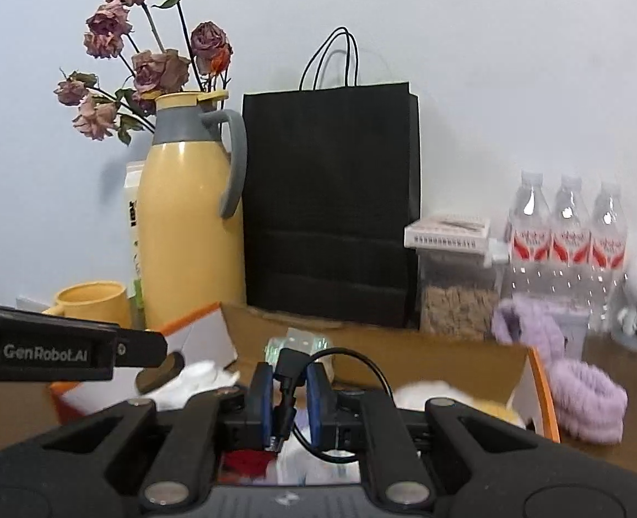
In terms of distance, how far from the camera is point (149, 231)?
47.7 cm

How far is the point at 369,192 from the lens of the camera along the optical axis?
529 mm

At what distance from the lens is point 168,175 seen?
0.460 metres

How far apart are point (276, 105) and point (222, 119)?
0.140 meters

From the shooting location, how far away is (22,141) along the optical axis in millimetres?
960

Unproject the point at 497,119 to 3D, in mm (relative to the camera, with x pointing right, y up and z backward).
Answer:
(271, 209, -549)

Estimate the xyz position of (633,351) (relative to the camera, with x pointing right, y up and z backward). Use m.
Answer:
(0.465, -0.128, -0.457)

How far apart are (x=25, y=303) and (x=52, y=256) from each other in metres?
0.281

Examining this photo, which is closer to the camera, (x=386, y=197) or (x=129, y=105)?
(x=386, y=197)

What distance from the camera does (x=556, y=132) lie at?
0.518 m

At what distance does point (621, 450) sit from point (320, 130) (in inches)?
20.66

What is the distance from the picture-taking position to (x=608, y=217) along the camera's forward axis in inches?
19.11

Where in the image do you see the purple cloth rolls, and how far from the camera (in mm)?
(586, 396), 287 mm

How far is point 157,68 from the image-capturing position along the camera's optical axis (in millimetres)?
491

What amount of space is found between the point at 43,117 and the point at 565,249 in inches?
48.70

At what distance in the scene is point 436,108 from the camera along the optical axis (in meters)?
0.580

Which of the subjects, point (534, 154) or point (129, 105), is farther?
point (129, 105)

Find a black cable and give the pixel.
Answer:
(289, 369)

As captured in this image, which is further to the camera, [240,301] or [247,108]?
[247,108]
